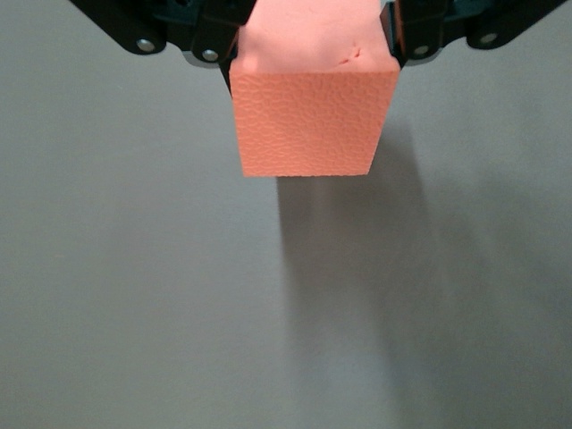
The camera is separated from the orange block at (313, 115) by 13.5 centimetres.
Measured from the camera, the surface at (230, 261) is 19.8 centimetres away.
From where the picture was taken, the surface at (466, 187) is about 18.2 centimetres away.
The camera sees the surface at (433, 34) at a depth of 10.4 centimetres.
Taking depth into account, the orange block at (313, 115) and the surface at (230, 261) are 10.1 centimetres apart.
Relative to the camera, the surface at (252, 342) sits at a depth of 18.2 centimetres.
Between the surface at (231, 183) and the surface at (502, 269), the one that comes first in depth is the surface at (502, 269).
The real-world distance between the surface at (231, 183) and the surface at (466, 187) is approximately 13.4 centimetres.
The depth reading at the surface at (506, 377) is 14.9 centimetres.
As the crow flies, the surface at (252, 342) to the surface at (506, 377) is 11.8 centimetres.
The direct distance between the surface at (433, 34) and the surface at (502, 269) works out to 11.7 centimetres.
